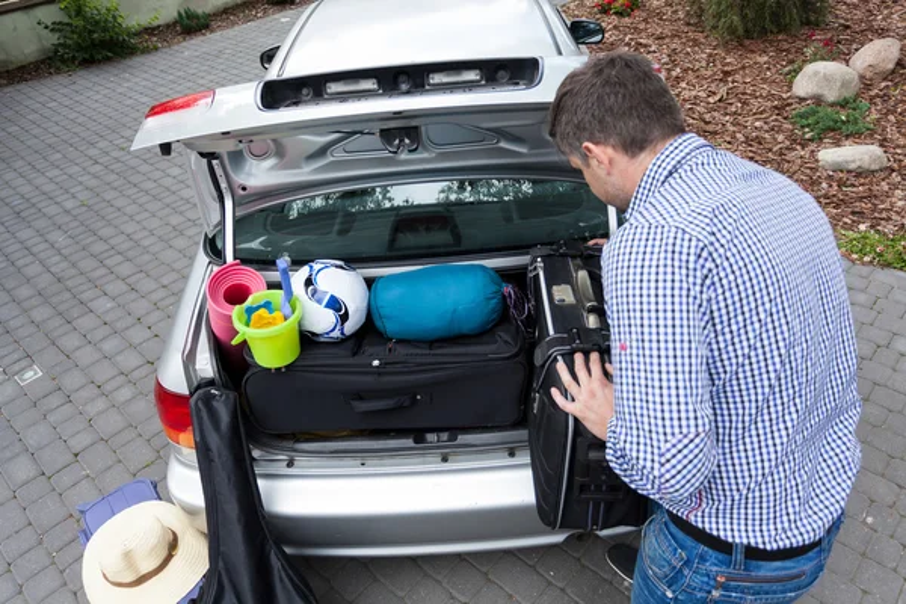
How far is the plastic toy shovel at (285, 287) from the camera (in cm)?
209.8
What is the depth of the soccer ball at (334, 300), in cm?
216.8
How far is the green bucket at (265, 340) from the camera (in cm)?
202.3
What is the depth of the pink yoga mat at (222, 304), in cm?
228.1
